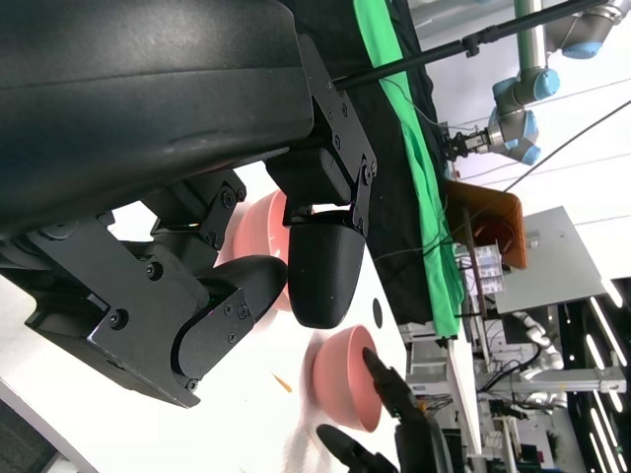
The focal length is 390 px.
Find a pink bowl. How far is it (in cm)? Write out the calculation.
Position in the image: (345, 391)
Edges: (340, 331), (350, 428)
Size in the image = sqrt((350 - 340)^2 + (428 - 331)^2) = 98 px
Actual size ≈ 10.1 cm
Depth = focal length * actual size / size in the image = 390 * 10.1 / 98 = 40.2 cm
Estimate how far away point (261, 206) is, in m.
0.346
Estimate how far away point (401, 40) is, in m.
1.047
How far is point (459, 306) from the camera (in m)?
1.241
